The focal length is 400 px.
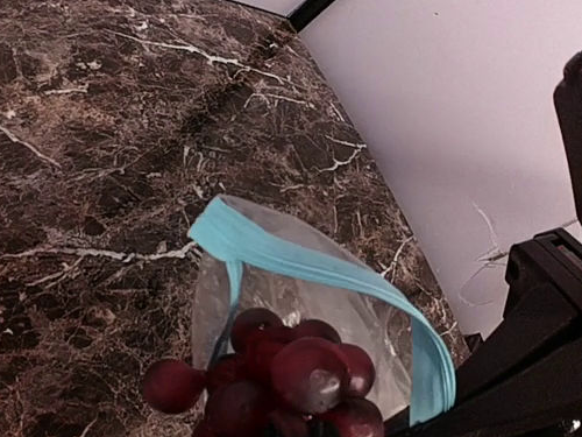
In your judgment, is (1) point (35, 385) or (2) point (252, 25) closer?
(1) point (35, 385)

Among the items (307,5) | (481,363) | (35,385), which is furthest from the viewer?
(307,5)

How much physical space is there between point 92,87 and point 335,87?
1.774 feet

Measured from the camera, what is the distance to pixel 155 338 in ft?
0.885

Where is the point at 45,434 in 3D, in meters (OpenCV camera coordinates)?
(-0.148, 0.129, 0.184)

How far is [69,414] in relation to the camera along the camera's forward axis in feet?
0.660

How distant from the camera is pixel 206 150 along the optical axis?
0.394m

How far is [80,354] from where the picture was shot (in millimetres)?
225

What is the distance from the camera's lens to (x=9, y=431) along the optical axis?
0.169 meters

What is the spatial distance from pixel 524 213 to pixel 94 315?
63.9 cm

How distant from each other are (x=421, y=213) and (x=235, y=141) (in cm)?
41.4

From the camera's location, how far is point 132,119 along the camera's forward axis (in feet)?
1.125

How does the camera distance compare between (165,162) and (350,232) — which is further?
(350,232)

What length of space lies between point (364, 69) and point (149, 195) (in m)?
0.551

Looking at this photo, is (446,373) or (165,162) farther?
(165,162)

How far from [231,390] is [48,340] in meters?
0.185

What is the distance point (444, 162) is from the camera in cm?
66.7

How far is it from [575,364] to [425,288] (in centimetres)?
53.5

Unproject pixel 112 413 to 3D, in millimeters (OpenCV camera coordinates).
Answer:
(-117, 126, 221)

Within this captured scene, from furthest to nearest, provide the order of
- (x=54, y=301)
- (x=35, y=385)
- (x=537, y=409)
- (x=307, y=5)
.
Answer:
(x=307, y=5) → (x=54, y=301) → (x=35, y=385) → (x=537, y=409)

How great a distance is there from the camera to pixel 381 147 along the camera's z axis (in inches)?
28.94

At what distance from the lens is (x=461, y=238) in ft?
2.198

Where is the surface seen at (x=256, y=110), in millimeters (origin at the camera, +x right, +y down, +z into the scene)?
(-43, -136, 491)
